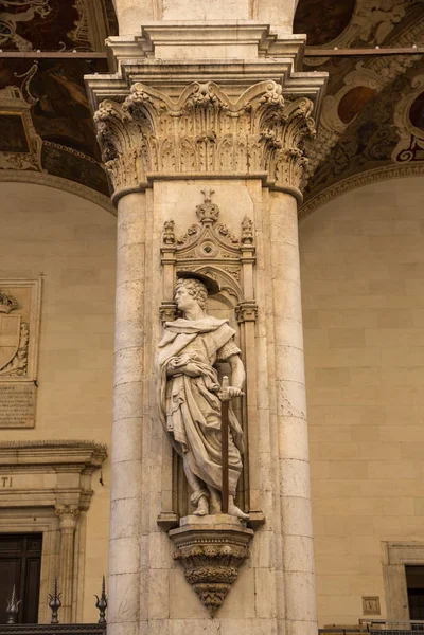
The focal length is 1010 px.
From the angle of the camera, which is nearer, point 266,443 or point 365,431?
point 266,443

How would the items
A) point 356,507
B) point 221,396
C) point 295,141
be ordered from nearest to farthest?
point 221,396 → point 295,141 → point 356,507

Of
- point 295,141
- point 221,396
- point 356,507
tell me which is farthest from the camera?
point 356,507

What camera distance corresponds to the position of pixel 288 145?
912cm

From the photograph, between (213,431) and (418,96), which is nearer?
(213,431)

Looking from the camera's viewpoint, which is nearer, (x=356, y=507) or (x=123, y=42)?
(x=123, y=42)

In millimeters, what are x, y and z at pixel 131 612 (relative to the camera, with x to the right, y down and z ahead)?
(-612, 2258, 7742)

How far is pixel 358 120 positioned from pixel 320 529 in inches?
232

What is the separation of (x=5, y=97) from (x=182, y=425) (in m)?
8.61

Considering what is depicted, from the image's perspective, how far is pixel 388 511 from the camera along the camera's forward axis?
13.7m

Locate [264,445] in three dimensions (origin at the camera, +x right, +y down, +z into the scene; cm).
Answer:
(42, 101, 803)

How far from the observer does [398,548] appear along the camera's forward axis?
1351 centimetres

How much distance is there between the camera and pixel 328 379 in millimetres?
14445

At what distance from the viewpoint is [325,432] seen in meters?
14.1

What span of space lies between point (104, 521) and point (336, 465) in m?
3.26

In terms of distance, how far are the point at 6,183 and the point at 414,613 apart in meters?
8.71

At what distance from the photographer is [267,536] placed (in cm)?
780

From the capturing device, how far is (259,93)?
8.94 m

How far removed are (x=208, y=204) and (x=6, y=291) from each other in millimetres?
6786

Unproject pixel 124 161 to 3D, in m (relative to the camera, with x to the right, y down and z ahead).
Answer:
(-0.79, -1.41, 9.12)

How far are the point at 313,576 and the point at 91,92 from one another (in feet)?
15.3

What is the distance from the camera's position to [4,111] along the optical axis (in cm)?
1493

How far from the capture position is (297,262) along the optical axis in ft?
29.2
